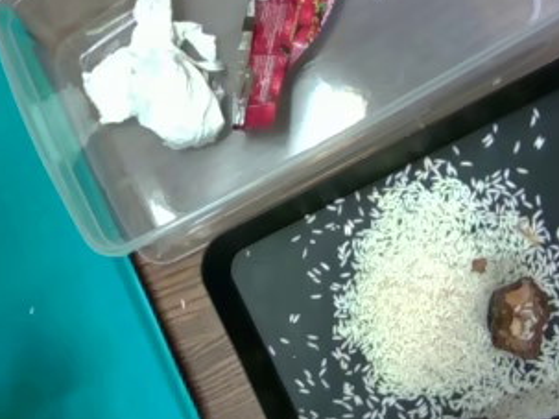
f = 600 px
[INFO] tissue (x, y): (154, 65)
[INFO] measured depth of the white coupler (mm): can't see any white coupler
